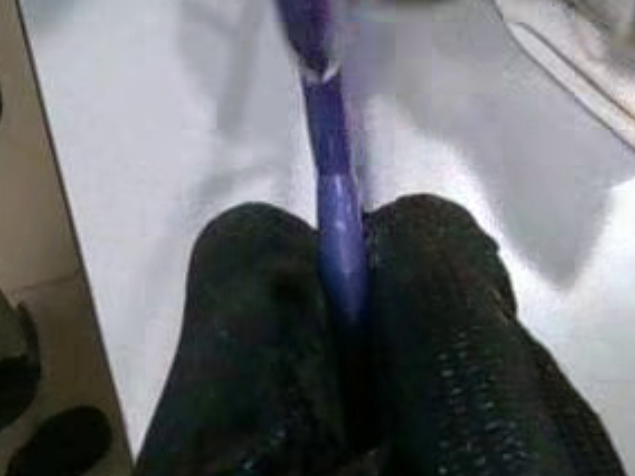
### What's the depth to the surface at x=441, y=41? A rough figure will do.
Looks like 303 millimeters.

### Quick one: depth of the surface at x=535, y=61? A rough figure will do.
303 millimeters from the camera.

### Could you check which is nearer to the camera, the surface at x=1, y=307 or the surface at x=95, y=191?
The surface at x=95, y=191 is the nearer one.

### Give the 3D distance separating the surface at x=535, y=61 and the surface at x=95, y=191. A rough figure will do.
That's roughly 152 millimeters.

